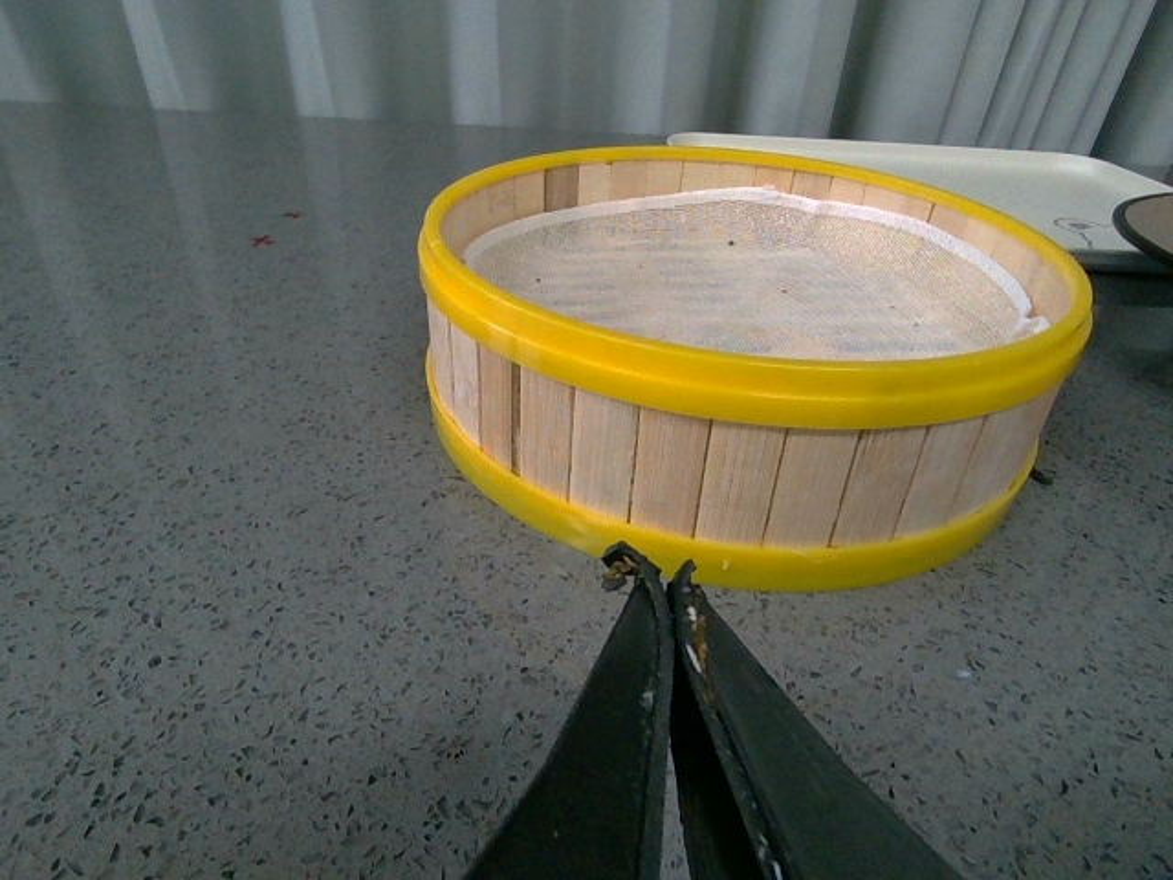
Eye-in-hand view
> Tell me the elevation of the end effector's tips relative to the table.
The drop is 6.4 cm.
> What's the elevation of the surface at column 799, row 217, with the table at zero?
Its height is 4.1 cm.
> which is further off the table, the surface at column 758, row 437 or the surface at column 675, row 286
The surface at column 758, row 437 is higher.
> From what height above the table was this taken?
The camera is at 13.9 cm.
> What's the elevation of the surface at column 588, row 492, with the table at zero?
Its height is 2.0 cm.
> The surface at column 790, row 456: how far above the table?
Its height is 4.3 cm.
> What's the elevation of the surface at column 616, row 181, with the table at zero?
Its height is 5.2 cm.
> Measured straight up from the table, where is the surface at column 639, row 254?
Its height is 2.9 cm.
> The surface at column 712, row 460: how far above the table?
It's 3.9 cm up.
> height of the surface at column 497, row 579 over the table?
Its height is 0.0 cm.
